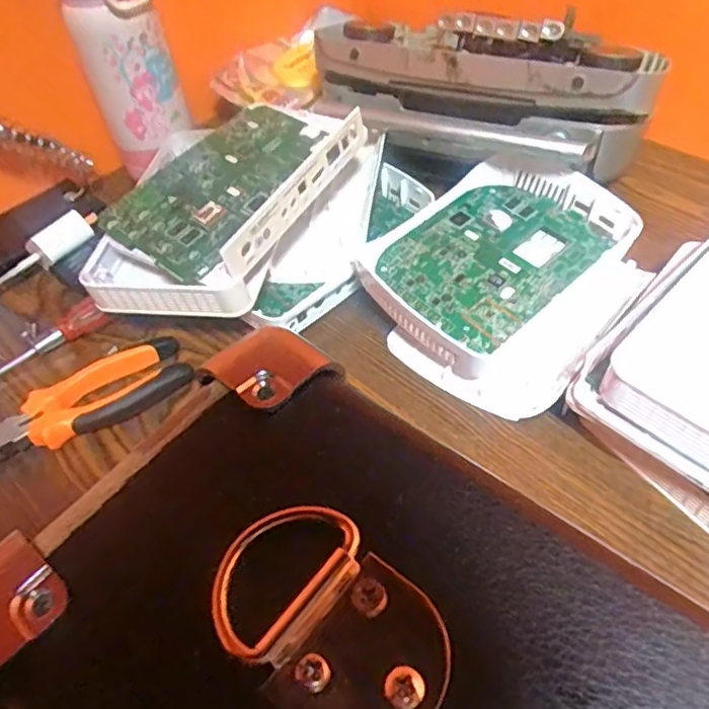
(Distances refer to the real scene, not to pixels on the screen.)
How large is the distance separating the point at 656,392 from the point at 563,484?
0.259 feet

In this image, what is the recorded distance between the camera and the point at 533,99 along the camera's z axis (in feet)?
1.483

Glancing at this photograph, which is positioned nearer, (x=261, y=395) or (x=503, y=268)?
(x=261, y=395)

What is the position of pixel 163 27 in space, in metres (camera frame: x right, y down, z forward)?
(-0.144, -0.246, 0.465)

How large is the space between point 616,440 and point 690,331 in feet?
0.252

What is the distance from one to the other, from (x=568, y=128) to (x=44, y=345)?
42.0 centimetres

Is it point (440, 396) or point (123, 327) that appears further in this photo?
point (123, 327)

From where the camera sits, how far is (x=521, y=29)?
1.449 feet

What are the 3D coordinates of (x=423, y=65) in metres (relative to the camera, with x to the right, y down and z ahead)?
(0.053, -0.221, 0.473)

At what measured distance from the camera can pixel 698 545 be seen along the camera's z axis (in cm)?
33.0

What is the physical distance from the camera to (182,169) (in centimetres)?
43.4

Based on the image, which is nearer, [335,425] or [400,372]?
[335,425]

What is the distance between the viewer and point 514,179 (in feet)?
1.572

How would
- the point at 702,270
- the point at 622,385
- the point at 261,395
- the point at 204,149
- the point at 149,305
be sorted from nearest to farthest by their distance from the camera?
the point at 261,395 → the point at 622,385 → the point at 702,270 → the point at 149,305 → the point at 204,149

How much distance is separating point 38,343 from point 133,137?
19.6 centimetres

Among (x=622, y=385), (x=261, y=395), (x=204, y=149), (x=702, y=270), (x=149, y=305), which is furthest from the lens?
(x=204, y=149)

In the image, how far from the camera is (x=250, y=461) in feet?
0.482

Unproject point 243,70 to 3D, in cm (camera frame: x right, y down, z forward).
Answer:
(-10.2, -26.2, 56.9)

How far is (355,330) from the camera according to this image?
0.449 m

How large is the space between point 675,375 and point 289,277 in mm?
270

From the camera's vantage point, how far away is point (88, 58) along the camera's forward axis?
44.7 centimetres

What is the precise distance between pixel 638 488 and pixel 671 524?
2.4cm

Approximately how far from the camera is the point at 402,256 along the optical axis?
433 mm
